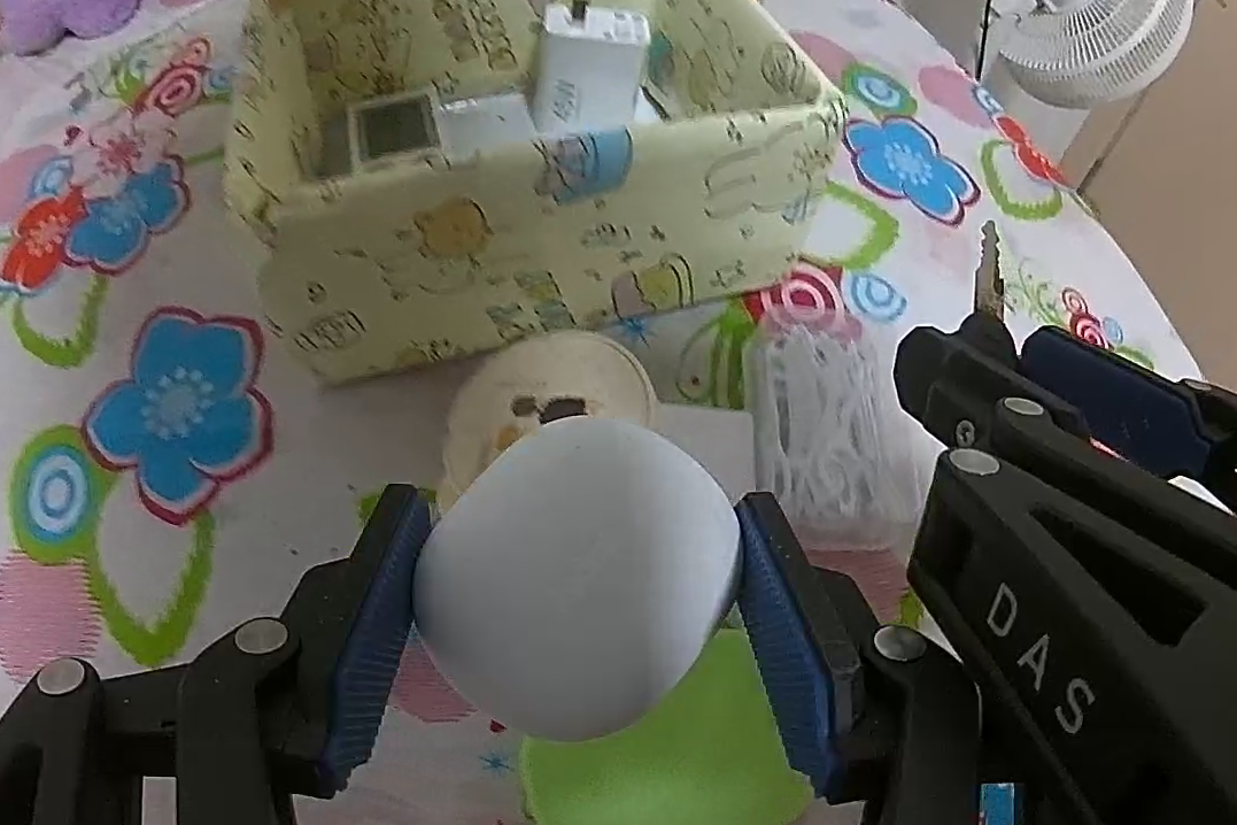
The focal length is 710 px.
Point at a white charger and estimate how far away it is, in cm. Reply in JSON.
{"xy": [594, 53], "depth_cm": 29.3}
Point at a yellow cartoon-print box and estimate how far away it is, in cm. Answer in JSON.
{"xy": [408, 260], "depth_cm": 20.4}
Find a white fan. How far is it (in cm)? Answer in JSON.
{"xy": [1091, 22], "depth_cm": 56.4}
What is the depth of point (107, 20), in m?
0.39
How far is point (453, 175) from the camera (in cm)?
18.4
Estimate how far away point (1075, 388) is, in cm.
13.0
